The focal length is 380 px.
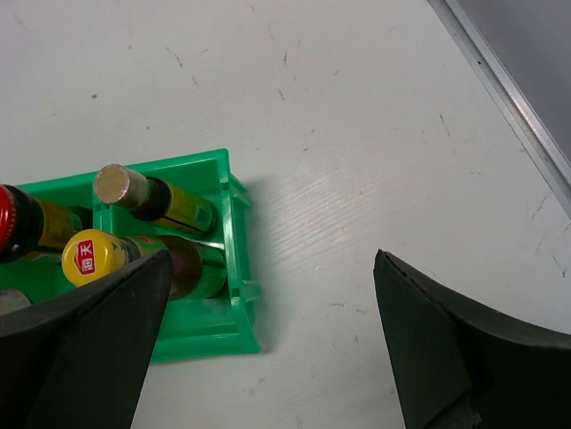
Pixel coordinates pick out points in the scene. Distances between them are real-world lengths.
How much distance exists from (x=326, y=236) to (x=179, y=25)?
12.14 inches

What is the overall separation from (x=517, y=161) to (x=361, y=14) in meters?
0.227

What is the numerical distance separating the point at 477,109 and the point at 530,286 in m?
0.178

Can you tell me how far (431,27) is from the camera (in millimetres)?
401

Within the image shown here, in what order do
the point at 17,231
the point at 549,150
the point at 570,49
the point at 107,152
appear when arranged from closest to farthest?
the point at 17,231, the point at 570,49, the point at 549,150, the point at 107,152

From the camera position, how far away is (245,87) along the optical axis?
1.394ft

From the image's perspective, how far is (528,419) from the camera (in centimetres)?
5.9

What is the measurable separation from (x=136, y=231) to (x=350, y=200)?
0.212 m

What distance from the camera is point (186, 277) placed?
0.288 m

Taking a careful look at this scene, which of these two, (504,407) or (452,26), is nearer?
(504,407)

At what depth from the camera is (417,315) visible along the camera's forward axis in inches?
4.00

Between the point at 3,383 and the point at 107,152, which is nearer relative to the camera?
the point at 3,383

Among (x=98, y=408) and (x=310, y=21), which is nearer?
(x=98, y=408)

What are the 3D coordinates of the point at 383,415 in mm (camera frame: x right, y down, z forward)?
(89, 184, 341)

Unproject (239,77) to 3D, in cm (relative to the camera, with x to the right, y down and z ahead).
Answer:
(-5.1, -15.4, 42.9)

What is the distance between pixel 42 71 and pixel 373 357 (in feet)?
1.686

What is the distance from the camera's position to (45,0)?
49.5cm

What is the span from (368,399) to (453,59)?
0.347 metres

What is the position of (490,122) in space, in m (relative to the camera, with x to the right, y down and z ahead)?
(0.203, -0.091, 0.373)

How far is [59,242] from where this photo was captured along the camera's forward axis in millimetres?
346

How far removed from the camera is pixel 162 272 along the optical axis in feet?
0.458

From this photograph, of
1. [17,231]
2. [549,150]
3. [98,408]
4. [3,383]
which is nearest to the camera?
[3,383]

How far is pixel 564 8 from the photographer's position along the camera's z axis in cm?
32.9
